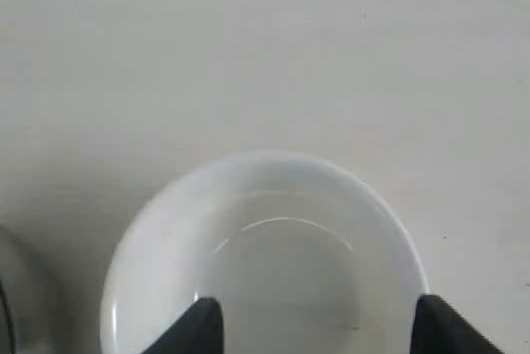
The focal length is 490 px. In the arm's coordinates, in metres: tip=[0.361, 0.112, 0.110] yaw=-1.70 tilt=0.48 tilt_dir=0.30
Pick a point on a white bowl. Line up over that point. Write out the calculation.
White bowl: pixel (308, 261)
Going straight down, the gripper lands at: (363, 287)
Error right in the picture ≈ -0.027 m
Error up in the picture ≈ 0.011 m
Picture right, in the arm's axes = (cos(yaw), sin(yaw)) = (cos(-1.70), sin(-1.70)) = (-0.129, -0.992)
Picture up, in the arm's axes = (-sin(yaw), cos(yaw)) = (0.992, -0.129)
Move = error right × picture right + error up × picture up = -0.027 × (-0.129, -0.992) + 0.011 × (0.992, -0.129) = (0.014, 0.025) m
Target = tip + move = (0.361, 0.112) + (0.014, 0.025) = (0.375, 0.137) m
Distance to move = √(0.014² + 0.025²) = 0.029 m
Lined up before the move (within 0.02 m)? 0.029 ≥ 0.02, so no
